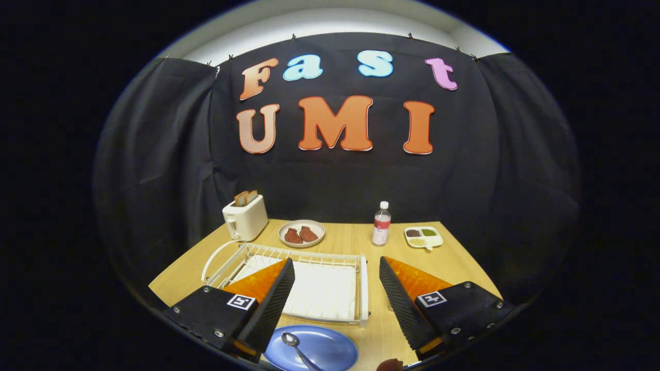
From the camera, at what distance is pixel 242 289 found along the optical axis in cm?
8.2

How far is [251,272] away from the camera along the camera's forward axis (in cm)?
41.5

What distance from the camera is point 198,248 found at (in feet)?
1.58

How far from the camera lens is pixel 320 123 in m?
0.70

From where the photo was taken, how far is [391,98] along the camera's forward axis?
2.025 feet

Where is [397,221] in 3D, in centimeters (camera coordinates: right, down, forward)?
(32.3, 16.9, 80.0)

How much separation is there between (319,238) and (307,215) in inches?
11.27

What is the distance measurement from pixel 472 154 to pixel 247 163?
3.912 ft

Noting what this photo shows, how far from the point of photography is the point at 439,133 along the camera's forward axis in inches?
25.12

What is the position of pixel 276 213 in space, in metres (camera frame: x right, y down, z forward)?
(-0.320, 0.129, 0.889)

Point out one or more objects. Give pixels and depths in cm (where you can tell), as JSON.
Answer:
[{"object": "blue plate", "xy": [314, 349]}, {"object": "dish rack", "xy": [320, 287], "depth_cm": 38.1}, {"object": "worktop", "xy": [459, 263], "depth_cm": 40.4}, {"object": "bottle", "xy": [381, 224], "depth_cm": 53.9}, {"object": "small divided dish", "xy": [424, 236], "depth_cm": 58.0}]

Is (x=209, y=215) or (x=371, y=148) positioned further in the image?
(x=209, y=215)

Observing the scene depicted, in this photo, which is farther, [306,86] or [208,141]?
[208,141]

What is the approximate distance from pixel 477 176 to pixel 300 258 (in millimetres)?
928

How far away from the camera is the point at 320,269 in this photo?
45.7 cm

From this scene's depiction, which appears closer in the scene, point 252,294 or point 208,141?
point 252,294

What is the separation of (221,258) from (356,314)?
1.575 ft

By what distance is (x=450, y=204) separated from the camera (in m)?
0.72
